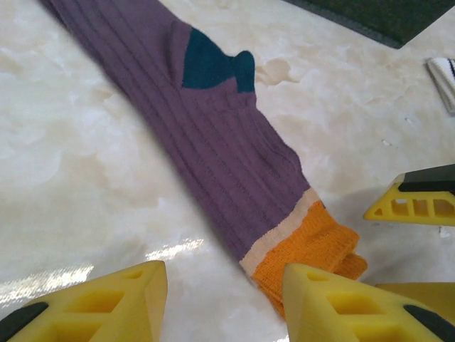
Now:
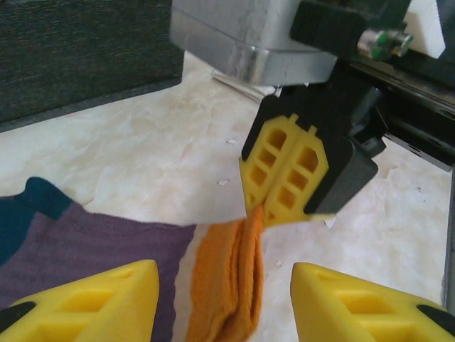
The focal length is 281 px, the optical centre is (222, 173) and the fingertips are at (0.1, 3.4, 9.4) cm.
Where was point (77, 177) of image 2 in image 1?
[295, 59]
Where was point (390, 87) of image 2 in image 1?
out of view
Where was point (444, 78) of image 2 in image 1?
out of view
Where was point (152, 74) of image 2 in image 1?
[391, 26]
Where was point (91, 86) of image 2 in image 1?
[344, 2]
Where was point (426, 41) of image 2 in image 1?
out of view
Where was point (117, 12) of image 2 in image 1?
out of view
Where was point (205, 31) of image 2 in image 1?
out of view
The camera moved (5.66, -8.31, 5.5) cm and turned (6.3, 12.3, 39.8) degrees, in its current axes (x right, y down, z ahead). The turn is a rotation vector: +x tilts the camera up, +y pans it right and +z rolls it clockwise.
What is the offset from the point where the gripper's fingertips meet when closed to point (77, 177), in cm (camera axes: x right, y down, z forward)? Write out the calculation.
Same point in image 1: (295, 59)
Lens distortion: small
Corrected for the turn = (295, 59) rotated by (-6.3, -12.3, -39.8) degrees = (161, 92)
Shift in y = 92 - 177 = -85 px
Pixels from centre = 92 - 173 = -81 px
Depth = (focal length * move down - pixels from centre * move ahead) / shift = (281 * (-8.31) - (-81) * 5.5) / (-85) = (-2335.11 - (-445.5)) / (-85) = -1889.61 / (-85) = 22.2 cm
Right of the camera = (x - centre x) * depth / focal length = (77 - 222) * 22.2 / 281 = -11.5 cm
Down from the camera = (y - centre y) * depth / focal length = (177 - 173) * 22.2 / 281 = 0.3 cm
From the fingertips = (right, down, depth) - fingertips = (-11.5, 0.3, 22.2) - (0.1, 3.4, 9.4) = (-11.6, -3.1, 12.8) cm
Would closing now pinch that exact spot? no
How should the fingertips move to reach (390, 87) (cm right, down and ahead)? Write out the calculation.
Same point in image 1: out of view, so can't triangulate
Depth by eye ≈ 10.7 cm
Right of the camera = (x - centre x) * depth / focal length = (390 - 222) * 10.7 / 281 = 6.4 cm
Down from the camera = (y - centre y) * depth / focal length = (87 - 173) * 10.7 / 281 = -3.3 cm
From the fingertips = (right, down, depth) - fingertips = (6.4, -3.3, 10.7) - (0.1, 3.4, 9.4) = (6.3, -6.7, 1.3) cm
Would closing now pinch that exact spot? no
